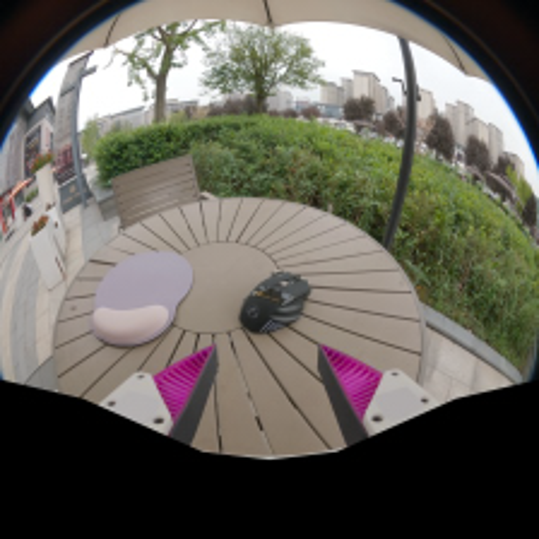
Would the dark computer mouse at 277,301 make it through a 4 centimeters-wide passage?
No.

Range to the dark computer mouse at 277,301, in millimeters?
307 millimeters.

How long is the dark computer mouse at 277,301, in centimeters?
11.9 centimeters.

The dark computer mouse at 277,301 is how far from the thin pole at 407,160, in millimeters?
779 millimeters.

